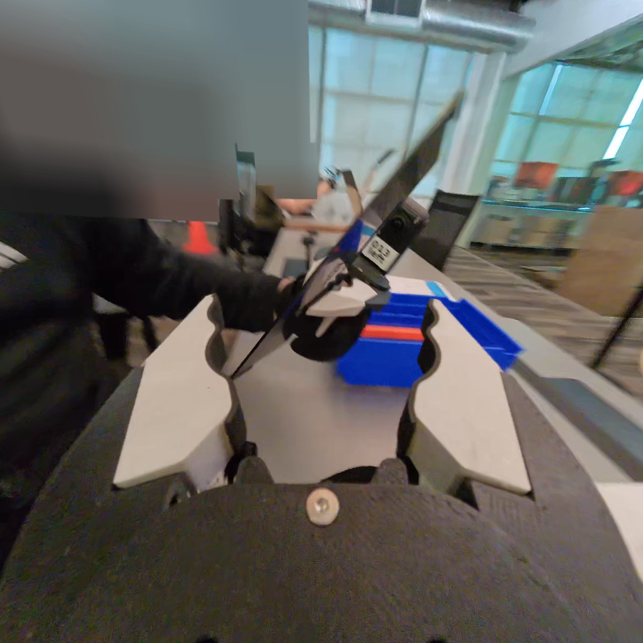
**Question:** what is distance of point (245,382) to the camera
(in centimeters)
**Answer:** Looks like 46.2 cm.

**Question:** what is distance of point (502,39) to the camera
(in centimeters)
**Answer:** About 346.6 cm.

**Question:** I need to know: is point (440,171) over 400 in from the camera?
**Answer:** no

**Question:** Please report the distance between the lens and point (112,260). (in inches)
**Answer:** Roughly 13.4 in.

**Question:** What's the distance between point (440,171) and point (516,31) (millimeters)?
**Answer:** Straight line: 1746 mm.

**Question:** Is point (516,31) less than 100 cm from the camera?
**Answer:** no

